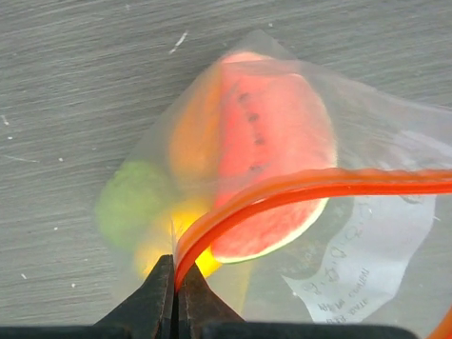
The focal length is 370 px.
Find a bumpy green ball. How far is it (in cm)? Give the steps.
Pixel: (138, 191)
Opposite edges: (102, 234), (159, 170)
Size in pixels = sqrt((159 - 102)^2 + (234 - 170)^2) = 86 px
Real size ≈ 9.0 cm
Distance = focal length * real size / size in pixels = 370 * 9.0 / 86 = 38.7 cm
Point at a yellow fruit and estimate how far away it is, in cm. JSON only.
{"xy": [172, 224], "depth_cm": 38.0}
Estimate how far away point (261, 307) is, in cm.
40.0
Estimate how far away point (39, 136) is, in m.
0.37
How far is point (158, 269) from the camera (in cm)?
13.1
